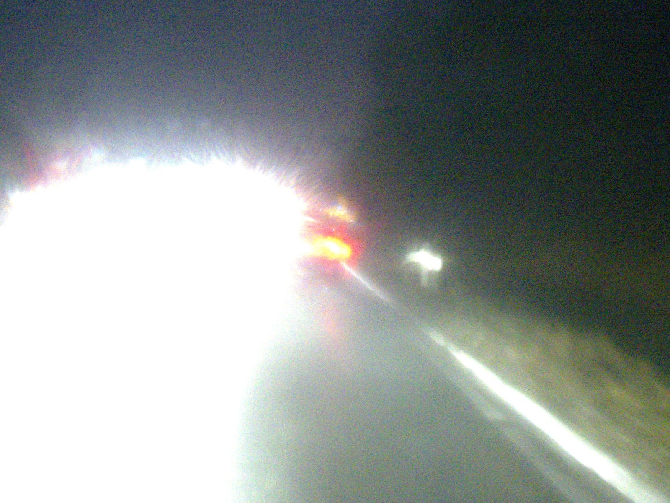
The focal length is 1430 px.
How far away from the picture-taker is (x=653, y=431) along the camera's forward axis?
339 inches

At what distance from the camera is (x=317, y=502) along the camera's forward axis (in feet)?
24.7

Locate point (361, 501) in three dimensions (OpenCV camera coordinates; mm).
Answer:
(140, 1309, 7561)

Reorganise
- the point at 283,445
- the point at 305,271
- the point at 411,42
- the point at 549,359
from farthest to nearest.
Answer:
the point at 411,42
the point at 305,271
the point at 549,359
the point at 283,445

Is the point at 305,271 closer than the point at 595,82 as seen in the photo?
Yes

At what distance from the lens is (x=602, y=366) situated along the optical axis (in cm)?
1179

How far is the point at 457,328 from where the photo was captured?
17.8 meters

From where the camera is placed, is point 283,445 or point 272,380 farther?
point 272,380

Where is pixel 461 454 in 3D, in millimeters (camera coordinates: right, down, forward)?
(798, 1274, 9085)

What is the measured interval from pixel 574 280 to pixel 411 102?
25.6 metres

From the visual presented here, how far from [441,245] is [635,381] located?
1681 cm

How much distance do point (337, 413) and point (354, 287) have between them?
703 inches

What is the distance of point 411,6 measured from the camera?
6028 cm

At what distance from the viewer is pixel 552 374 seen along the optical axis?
11736 mm

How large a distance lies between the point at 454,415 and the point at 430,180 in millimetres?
57018

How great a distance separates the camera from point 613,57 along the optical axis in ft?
113

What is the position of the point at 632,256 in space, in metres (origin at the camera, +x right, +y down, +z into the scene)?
(6.19, 0.11, 29.96)

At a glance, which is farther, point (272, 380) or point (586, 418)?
point (272, 380)

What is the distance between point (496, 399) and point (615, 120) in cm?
2592

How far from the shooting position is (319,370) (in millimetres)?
13940

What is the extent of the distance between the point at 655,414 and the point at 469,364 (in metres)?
5.68

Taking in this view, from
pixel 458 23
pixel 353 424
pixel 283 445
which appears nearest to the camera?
pixel 283 445

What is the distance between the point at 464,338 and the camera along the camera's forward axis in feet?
55.0
